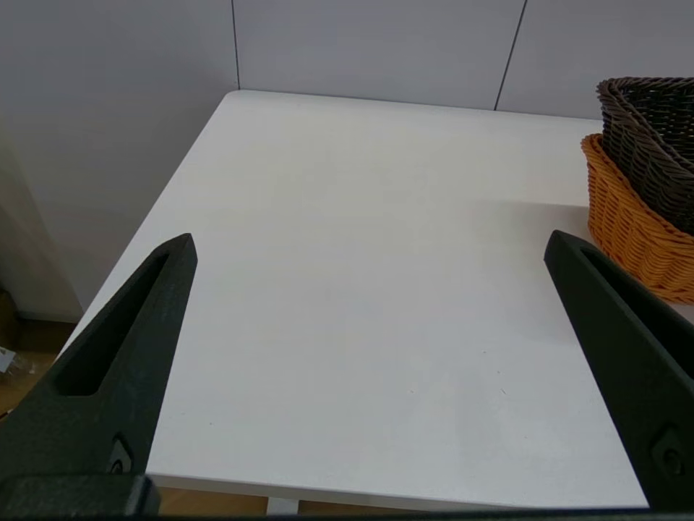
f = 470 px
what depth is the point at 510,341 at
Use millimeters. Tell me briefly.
377 millimeters, roughly.

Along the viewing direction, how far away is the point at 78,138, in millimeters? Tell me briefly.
About 787 millimeters.

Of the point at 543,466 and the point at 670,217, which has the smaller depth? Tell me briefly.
The point at 543,466.

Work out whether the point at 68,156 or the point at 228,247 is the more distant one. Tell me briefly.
the point at 68,156

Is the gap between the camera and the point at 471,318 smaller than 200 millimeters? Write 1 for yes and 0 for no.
0

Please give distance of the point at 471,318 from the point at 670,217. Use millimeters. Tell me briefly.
It's about 170 millimeters.

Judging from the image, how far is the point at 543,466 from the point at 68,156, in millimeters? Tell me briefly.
Roughly 863 millimeters in a straight line.

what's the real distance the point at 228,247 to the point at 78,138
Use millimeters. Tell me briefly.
Best guess: 530 millimeters.

